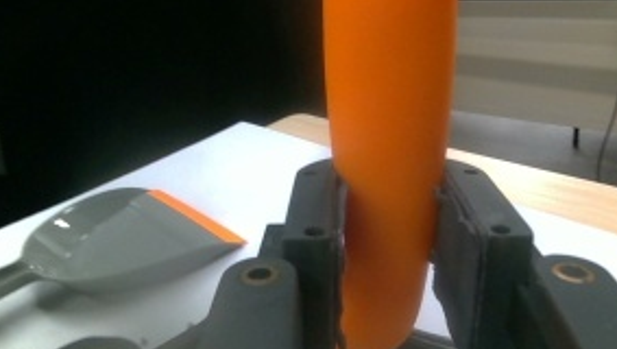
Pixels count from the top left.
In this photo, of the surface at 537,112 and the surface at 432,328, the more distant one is the surface at 537,112.
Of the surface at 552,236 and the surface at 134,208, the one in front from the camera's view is the surface at 552,236.
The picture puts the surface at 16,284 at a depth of 0.387 m.
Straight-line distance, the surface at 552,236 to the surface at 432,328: 0.131 m.
